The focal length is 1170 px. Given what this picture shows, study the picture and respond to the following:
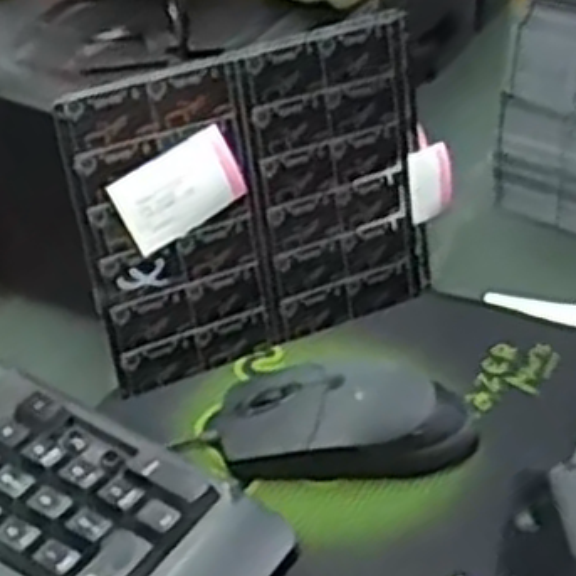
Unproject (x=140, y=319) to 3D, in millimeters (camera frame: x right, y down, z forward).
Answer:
(-69, 15, 551)

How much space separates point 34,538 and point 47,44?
24.5 cm

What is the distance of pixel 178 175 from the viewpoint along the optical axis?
0.534 metres

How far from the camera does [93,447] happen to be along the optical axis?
0.495 metres

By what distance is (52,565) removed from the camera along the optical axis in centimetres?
43.5

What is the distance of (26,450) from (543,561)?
10.31 inches

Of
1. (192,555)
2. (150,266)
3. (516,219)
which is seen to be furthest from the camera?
(516,219)

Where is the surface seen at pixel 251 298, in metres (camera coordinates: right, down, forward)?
(-0.018, 0.005, 0.575)

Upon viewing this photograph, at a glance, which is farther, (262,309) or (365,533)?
(262,309)

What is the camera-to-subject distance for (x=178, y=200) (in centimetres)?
53.7

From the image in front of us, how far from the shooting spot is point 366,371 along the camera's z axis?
0.519m

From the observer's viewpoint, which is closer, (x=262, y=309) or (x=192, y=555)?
(x=192, y=555)

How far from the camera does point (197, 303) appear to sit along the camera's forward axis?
56.3cm

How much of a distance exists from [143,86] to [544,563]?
0.307 metres

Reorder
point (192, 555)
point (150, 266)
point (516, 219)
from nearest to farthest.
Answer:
point (192, 555) → point (150, 266) → point (516, 219)

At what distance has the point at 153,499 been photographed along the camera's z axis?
1.511 ft

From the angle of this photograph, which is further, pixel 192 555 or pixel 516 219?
pixel 516 219

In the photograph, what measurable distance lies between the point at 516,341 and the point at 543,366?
25 mm

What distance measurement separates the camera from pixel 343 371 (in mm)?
520

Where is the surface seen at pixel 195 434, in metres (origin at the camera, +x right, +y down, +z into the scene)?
(-0.042, 0.067, 0.535)

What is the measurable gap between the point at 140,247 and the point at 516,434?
19.4 cm

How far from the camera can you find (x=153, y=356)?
1.834 ft

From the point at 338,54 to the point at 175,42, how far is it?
77 millimetres
